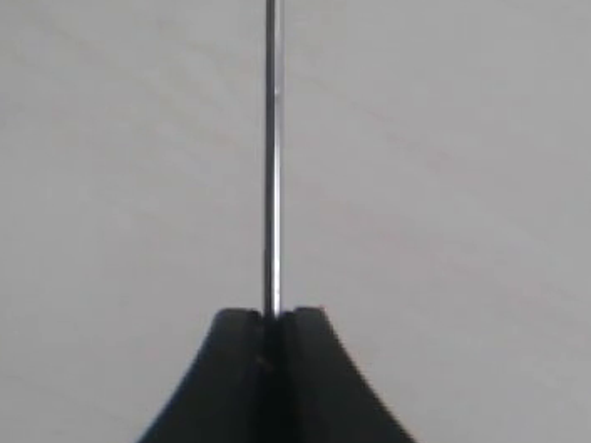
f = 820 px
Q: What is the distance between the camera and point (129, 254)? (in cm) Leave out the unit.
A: 28
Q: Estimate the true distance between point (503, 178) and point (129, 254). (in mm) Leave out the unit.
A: 129
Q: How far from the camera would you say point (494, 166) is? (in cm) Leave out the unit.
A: 28
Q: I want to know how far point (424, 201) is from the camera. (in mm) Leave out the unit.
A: 282
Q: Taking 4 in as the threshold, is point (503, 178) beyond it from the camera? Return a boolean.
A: true
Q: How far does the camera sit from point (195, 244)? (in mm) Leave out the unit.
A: 280
